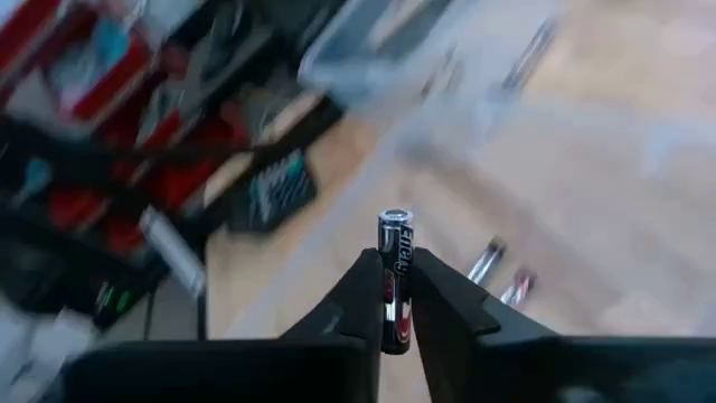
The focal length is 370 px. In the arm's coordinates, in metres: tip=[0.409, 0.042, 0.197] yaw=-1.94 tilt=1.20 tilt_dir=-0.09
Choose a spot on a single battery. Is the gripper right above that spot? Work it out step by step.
Single battery: at (394, 259)
Where the gripper would land: (400, 264)
Offset right in the picture ~ 0.003 m
Offset up in the picture ~ -0.004 m
Picture right, in the arm's axes = (cos(yaw), sin(yaw)) = (cos(-1.94), sin(-1.94)) = (-0.361, -0.933)
Picture up, in the arm's axes = (-sin(yaw), cos(yaw)) = (0.933, -0.361)
Move = offset right * picture right + offset up * picture up = 0.003 * (-0.361, -0.933) + (-0.004) * (0.933, -0.361) = (-0.005, -0.001) m
Goal = tip + move = (0.409, 0.042) + (-0.005, -0.001) = (0.404, 0.041) m
Length of the move = sqrt((-0.005)**2 + (-0.001)**2) = 0.005 m
Lined up (within 0.02 m)? 0.005 < 0.02, so yes
